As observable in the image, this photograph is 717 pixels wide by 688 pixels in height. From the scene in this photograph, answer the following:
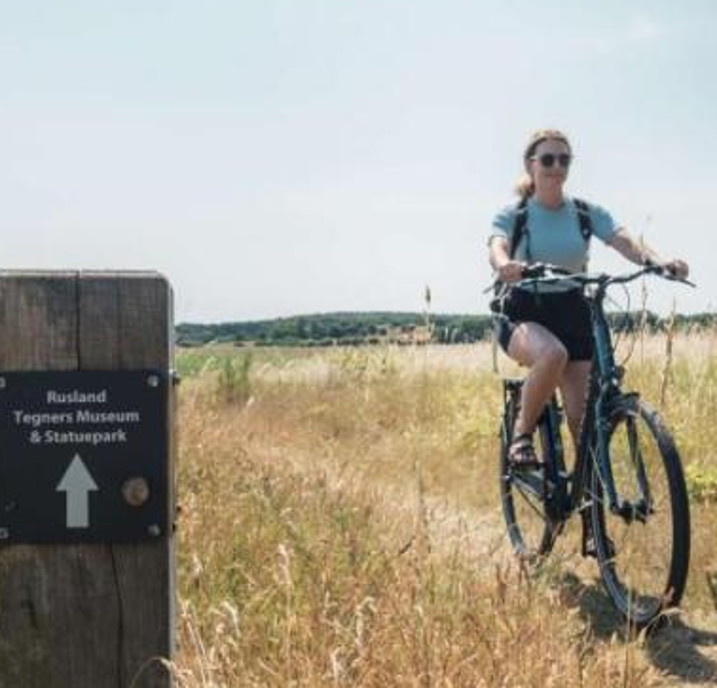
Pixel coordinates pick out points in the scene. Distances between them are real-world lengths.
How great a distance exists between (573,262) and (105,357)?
475 cm

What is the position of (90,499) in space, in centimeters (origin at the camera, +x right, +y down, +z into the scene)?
(-48, 28, 197)

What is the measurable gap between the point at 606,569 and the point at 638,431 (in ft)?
2.28

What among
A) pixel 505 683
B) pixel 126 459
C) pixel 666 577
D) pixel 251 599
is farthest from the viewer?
pixel 666 577

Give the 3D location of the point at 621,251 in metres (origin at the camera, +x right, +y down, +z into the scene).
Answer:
(1.48, -0.53, 6.31)

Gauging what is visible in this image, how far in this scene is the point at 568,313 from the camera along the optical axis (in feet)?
20.5

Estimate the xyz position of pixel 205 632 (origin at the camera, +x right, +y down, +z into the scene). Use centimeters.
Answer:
(-54, 101, 387)

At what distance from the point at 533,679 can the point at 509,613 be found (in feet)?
1.25

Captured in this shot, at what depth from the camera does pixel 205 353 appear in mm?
16939

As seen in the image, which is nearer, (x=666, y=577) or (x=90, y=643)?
(x=90, y=643)

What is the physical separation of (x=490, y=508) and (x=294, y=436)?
4389 mm

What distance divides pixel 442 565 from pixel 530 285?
1885 millimetres

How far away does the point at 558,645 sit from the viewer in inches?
146

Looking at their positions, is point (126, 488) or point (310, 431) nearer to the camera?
point (126, 488)

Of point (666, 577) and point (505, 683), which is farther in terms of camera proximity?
point (666, 577)

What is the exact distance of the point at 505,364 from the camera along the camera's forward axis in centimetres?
762

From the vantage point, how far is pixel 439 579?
4.53 meters

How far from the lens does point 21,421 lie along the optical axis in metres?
1.95

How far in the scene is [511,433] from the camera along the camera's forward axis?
7.02 m

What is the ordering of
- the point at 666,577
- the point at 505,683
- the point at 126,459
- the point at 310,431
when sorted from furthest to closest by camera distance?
the point at 310,431
the point at 666,577
the point at 505,683
the point at 126,459

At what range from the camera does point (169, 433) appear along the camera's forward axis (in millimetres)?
1987

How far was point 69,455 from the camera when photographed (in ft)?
6.40

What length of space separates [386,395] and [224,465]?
7.20 metres
